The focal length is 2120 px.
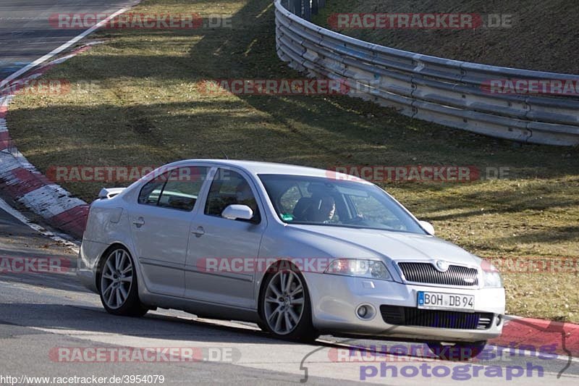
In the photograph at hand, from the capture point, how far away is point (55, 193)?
32.1m

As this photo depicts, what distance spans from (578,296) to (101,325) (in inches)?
220

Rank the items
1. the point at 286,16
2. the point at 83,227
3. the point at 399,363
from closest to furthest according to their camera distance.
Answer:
the point at 399,363
the point at 83,227
the point at 286,16

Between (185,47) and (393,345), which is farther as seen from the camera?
(185,47)

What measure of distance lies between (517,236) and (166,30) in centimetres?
4048

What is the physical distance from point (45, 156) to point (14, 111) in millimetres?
7003

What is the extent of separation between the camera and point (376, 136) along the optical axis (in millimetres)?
37437

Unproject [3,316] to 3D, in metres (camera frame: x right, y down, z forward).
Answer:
(-2.36, 1.02, 17.55)

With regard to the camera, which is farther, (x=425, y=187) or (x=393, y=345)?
(x=425, y=187)

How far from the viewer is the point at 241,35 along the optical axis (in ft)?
204

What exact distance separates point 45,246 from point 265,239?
1039cm

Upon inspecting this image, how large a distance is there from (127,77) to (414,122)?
501 inches

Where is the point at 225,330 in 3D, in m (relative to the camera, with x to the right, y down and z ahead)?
(-0.55, 1.17, 18.12)

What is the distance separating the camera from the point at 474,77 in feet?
119

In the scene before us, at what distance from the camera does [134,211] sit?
19.4m

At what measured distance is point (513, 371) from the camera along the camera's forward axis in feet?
51.8

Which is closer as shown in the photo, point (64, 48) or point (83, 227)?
point (83, 227)

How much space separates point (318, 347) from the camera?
16.0 m

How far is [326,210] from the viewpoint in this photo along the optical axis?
58.6 ft

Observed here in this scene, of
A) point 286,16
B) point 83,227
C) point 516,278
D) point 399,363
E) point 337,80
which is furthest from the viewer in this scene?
point 286,16

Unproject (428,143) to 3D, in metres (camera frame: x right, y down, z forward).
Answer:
(2.36, -0.84, 36.12)

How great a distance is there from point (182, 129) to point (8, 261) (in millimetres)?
15370

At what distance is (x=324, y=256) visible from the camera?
16125mm
